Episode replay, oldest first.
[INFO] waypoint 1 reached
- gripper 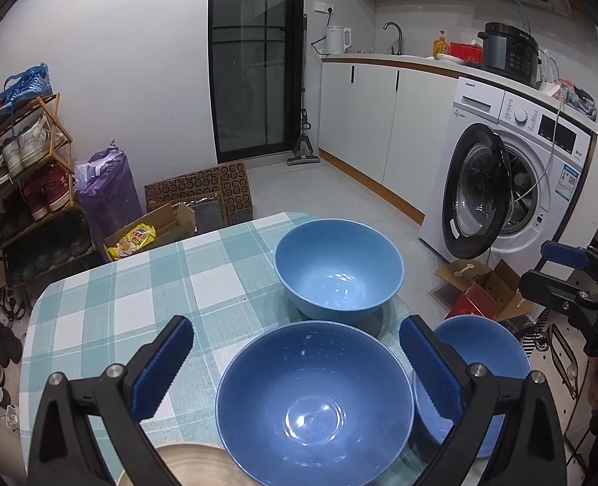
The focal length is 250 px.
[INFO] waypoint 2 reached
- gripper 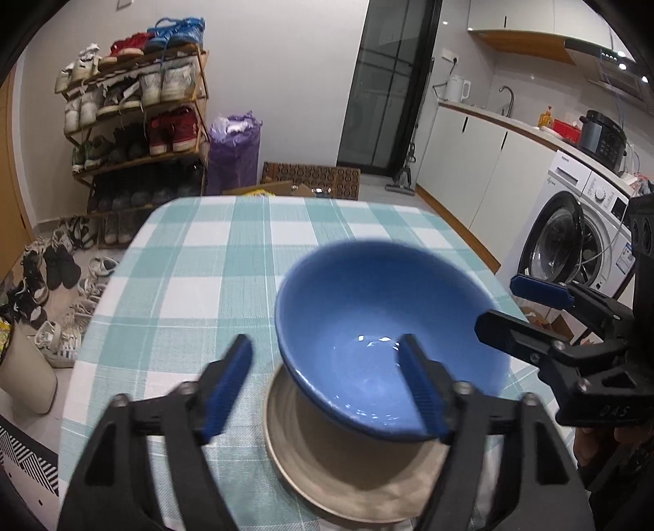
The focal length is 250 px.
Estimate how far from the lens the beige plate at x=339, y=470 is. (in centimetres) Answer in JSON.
{"answer_cm": 15.1}

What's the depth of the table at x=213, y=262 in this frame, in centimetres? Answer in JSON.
{"answer_cm": 34.4}

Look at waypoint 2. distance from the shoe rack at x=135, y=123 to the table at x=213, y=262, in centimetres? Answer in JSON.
{"answer_cm": 95.8}

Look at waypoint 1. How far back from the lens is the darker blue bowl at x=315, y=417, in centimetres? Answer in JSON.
{"answer_cm": 21.9}

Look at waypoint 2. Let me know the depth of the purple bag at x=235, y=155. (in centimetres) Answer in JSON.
{"answer_cm": 77.9}

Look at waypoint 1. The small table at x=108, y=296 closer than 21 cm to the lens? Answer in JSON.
{"answer": false}

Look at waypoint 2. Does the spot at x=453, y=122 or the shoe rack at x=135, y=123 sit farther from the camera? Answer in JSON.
{"answer": "spot at x=453, y=122"}

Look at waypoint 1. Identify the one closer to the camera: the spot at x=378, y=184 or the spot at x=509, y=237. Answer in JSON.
{"answer": "spot at x=509, y=237"}

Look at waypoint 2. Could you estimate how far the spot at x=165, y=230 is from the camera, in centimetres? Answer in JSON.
{"answer_cm": 38.4}

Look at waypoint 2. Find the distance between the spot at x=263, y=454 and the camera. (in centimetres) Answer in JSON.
{"answer_cm": 16.8}

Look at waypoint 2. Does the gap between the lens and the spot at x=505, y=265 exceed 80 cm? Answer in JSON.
{"answer": true}

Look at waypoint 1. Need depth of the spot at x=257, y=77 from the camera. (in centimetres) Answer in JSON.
{"answer_cm": 147.1}

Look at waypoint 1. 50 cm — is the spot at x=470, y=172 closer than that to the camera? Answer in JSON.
{"answer": false}

